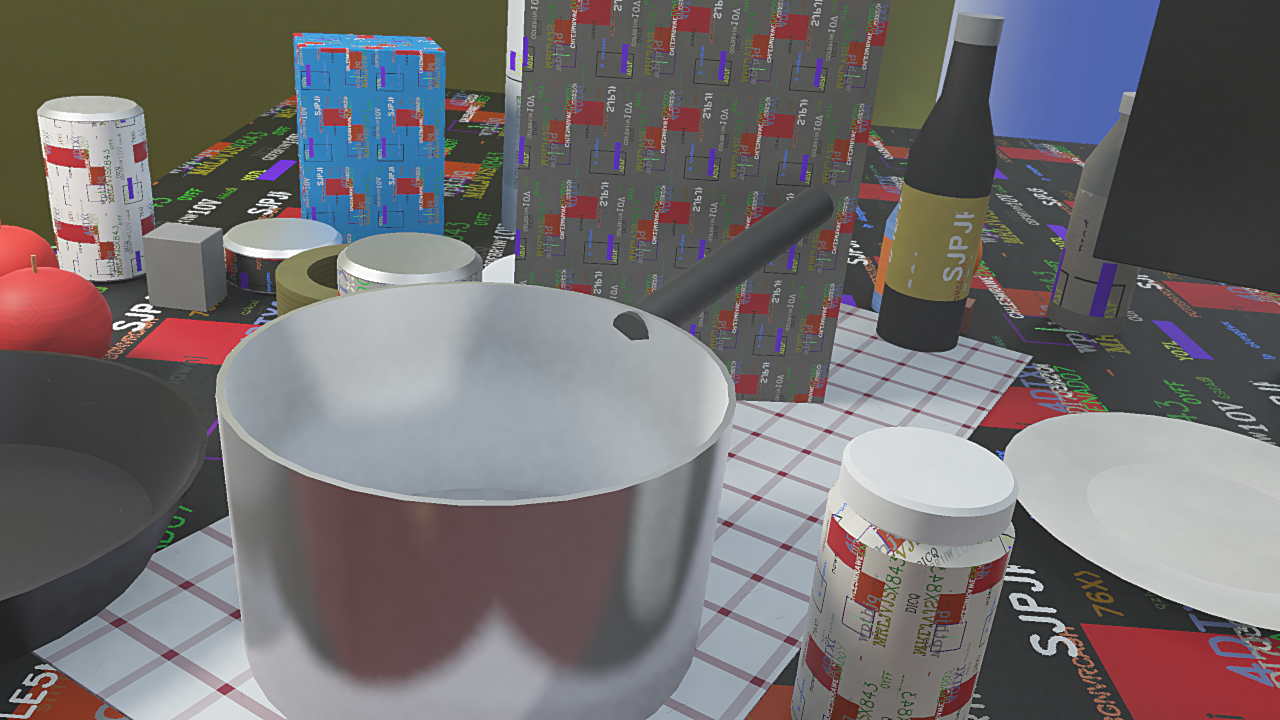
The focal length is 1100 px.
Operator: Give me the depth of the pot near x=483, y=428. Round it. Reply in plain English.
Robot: 55 cm, roughly.
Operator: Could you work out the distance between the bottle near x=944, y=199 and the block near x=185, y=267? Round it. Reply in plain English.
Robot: Around 52 cm, point to point.
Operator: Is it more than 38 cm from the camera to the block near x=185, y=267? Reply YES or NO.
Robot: YES
